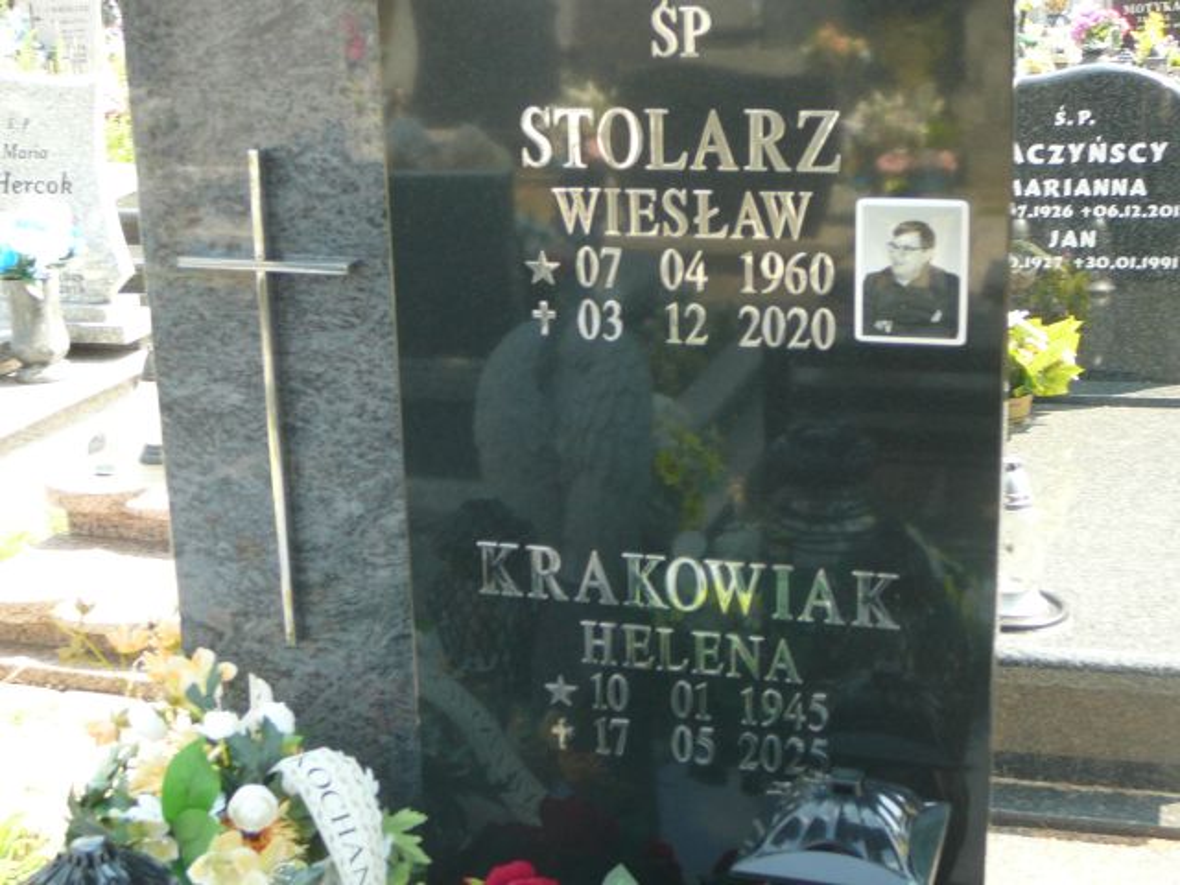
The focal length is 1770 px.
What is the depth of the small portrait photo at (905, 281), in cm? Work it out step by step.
Opposite edges: (911, 198), (911, 344)
True size ≈ 12.2 cm
Size in pixels = 344 - 198 = 146 px
Depth = focal length × true size / size in pixels = 1770 × 12.2 / 146 = 147.9 cm
